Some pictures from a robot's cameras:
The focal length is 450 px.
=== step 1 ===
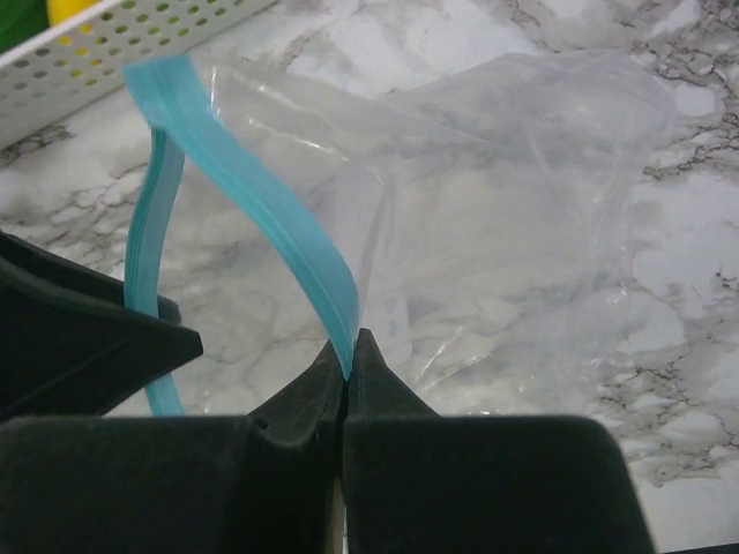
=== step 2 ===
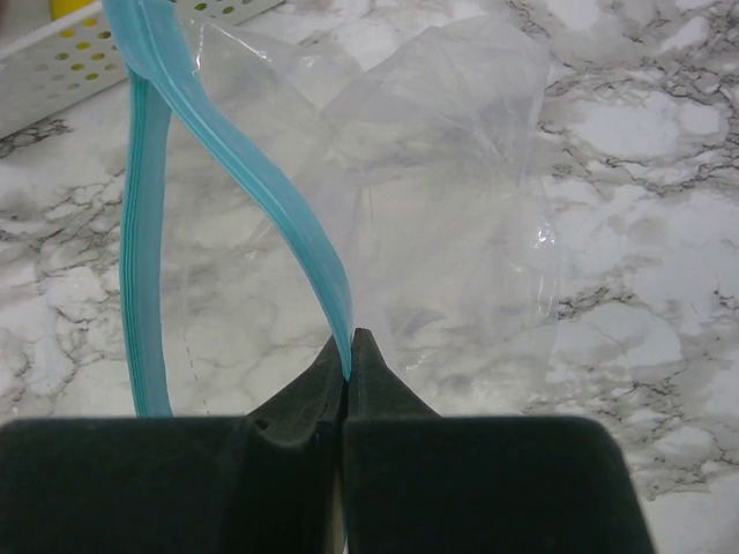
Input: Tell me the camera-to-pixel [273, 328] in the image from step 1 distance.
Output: around 34.0 centimetres
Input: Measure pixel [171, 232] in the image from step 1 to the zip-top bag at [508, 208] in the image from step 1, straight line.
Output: around 25.3 centimetres
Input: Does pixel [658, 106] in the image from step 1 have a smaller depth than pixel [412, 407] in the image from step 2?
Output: no
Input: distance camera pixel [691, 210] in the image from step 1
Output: around 33.5 centimetres
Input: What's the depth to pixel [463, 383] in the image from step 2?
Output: around 33.7 centimetres
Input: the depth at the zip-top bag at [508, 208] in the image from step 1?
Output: around 33.7 centimetres
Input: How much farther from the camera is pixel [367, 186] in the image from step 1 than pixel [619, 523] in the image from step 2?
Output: 30.9 centimetres
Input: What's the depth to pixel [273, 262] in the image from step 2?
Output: around 33.5 centimetres
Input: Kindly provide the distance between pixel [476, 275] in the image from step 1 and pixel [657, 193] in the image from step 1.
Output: around 14.9 centimetres
